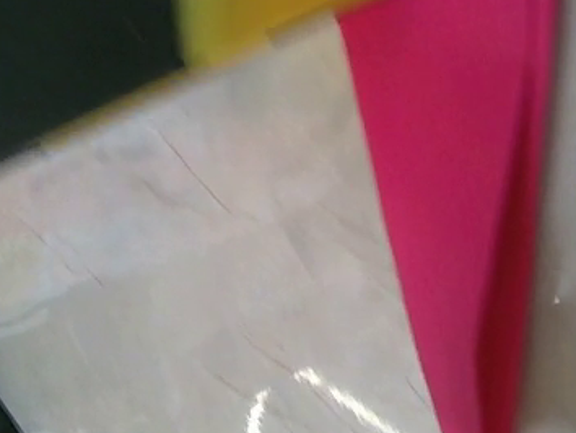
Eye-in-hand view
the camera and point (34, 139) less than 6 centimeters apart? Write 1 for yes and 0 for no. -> 0
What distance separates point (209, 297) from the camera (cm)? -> 16.5 centimeters
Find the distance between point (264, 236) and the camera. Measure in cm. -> 14.1 centimeters
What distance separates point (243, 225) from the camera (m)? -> 0.146 meters
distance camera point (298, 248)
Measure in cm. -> 13.3 centimeters
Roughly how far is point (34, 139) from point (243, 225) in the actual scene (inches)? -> 2.9 inches
